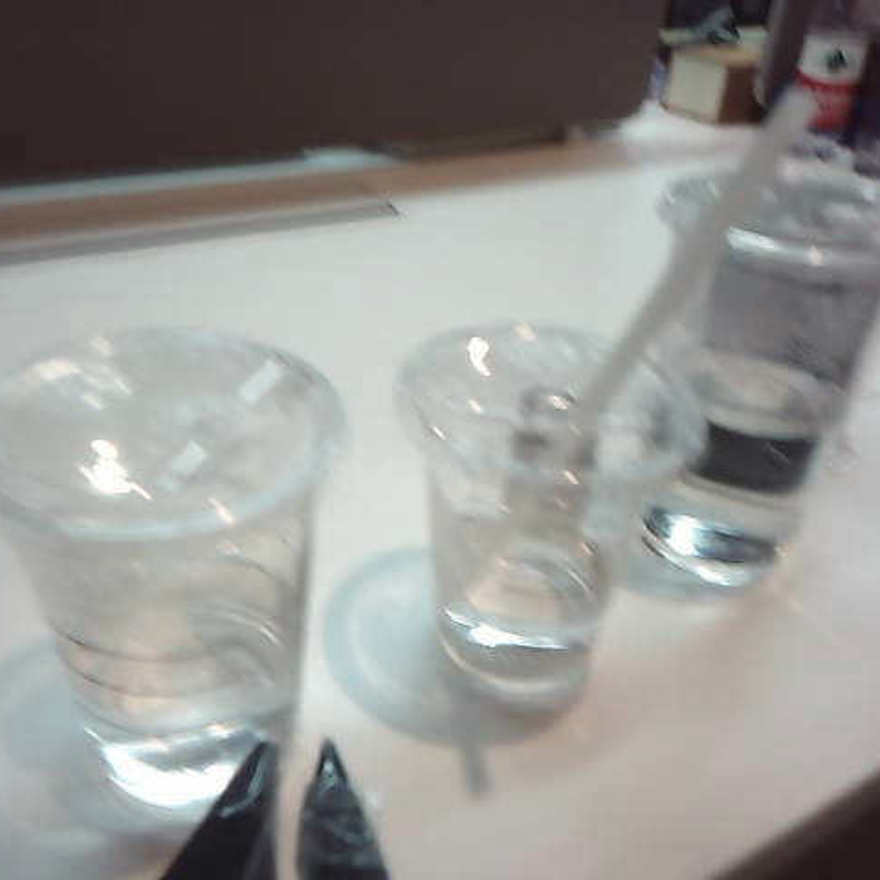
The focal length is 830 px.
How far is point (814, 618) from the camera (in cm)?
34.1
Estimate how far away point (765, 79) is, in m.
1.076
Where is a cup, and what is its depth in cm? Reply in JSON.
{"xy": [149, 466], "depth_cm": 20.1}
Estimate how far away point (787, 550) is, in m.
0.376
